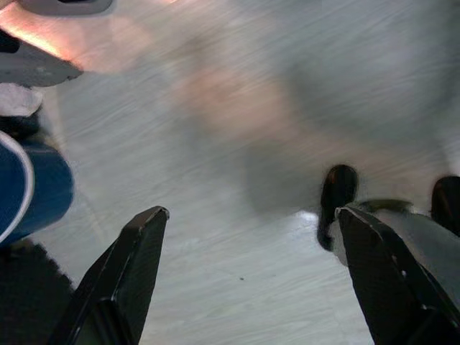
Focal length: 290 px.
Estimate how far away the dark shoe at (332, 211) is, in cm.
66.2
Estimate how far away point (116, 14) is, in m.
0.661
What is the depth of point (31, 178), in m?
0.573
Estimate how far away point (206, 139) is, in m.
0.668
